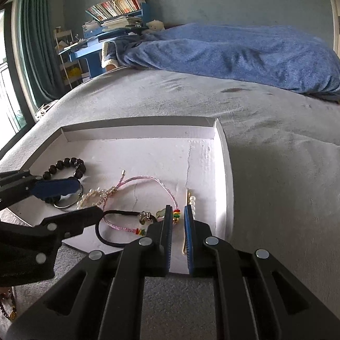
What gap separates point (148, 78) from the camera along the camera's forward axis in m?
0.595

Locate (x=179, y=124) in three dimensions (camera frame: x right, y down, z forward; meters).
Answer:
(0.013, -0.063, 0.220)

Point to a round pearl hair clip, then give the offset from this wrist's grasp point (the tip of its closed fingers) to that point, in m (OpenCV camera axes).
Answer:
(92, 195), offset (-0.094, -0.010, 0.037)

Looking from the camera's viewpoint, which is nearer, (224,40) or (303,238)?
(303,238)

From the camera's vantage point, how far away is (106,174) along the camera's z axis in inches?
7.74

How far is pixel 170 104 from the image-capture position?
351 mm

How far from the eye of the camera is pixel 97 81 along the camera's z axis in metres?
0.579

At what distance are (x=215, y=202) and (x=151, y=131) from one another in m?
0.140

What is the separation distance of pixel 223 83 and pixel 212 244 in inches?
22.87

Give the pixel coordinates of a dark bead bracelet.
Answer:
(67, 165)

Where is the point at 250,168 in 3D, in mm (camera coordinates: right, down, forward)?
(101, -2, 186)

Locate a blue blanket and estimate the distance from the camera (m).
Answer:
(244, 55), 0.552 m

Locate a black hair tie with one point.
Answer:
[111, 235]

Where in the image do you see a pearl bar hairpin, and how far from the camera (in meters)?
[193,200], 0.156 meters

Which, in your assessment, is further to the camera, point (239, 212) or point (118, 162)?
point (118, 162)

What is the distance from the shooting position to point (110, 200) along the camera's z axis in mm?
165

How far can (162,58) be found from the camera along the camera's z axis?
69.4 centimetres

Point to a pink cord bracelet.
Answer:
[166, 189]

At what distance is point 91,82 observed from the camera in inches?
22.26

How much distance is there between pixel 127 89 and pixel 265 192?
0.511 meters

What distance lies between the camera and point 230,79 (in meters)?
0.613

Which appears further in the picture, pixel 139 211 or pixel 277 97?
pixel 277 97

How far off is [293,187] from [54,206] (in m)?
0.301
